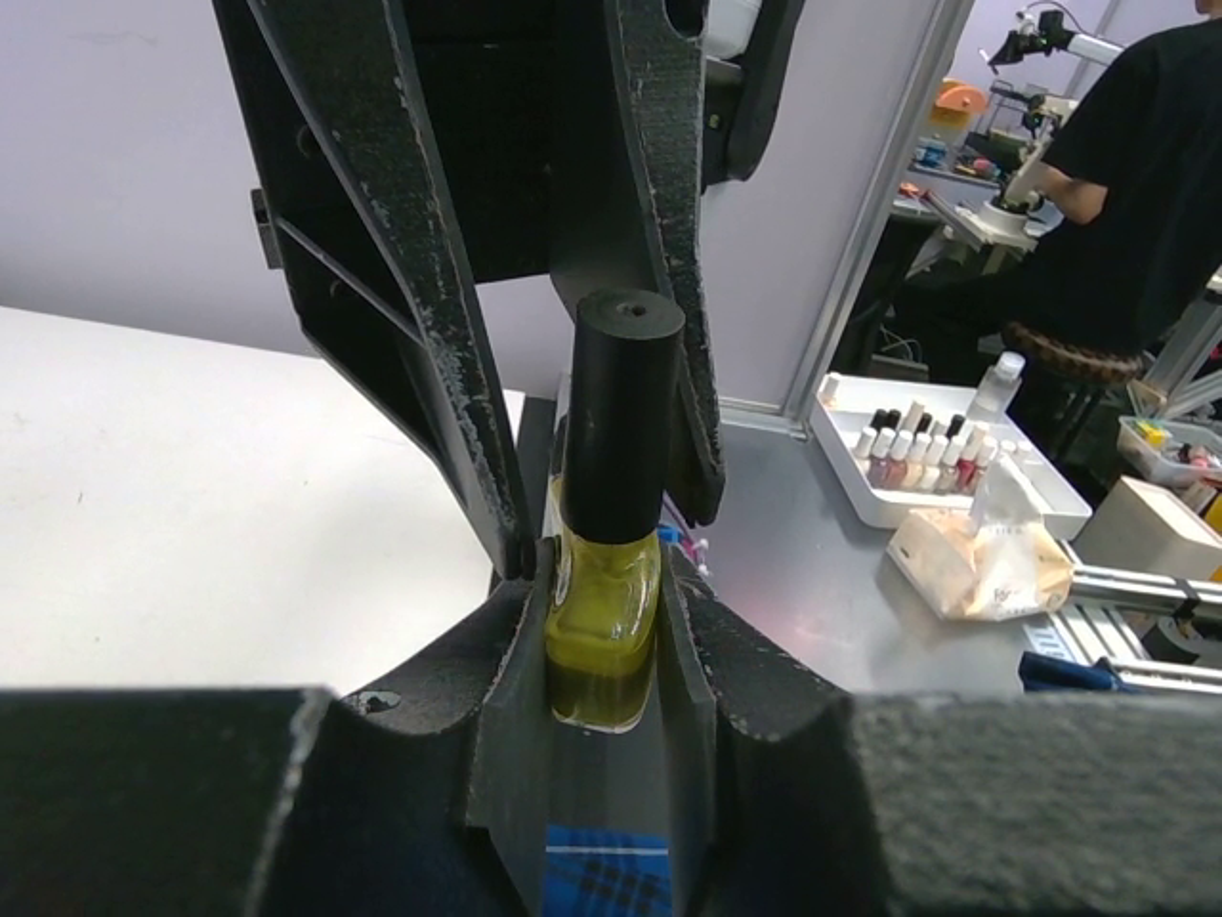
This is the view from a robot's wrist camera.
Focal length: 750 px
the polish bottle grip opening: 1.5 centimetres.
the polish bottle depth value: 11.4 centimetres.
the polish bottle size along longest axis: 6.8 centimetres.
